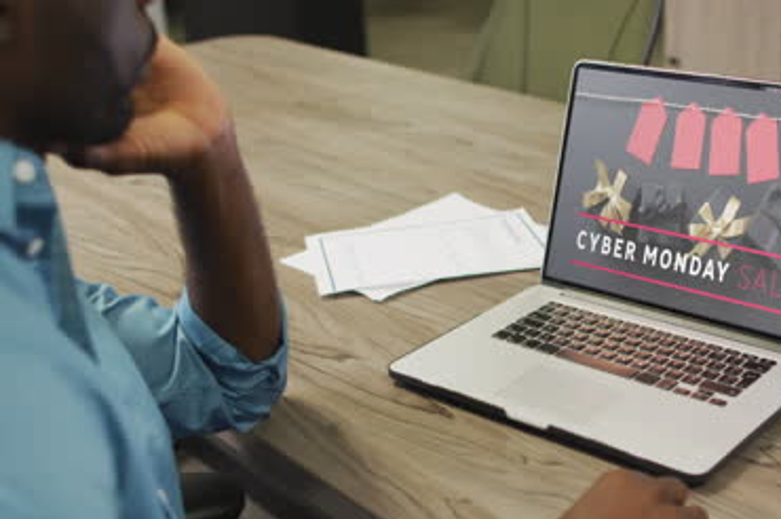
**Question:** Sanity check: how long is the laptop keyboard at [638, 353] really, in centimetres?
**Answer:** 23.3 cm

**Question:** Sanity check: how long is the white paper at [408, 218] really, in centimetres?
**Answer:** 28.7 cm

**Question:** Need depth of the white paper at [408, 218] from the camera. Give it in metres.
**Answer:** 1.842 m

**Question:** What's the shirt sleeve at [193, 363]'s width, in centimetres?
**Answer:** 13.8 cm

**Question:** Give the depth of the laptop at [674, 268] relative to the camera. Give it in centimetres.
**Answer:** 150.9 cm

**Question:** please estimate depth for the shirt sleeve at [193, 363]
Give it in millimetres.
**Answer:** 1456 mm

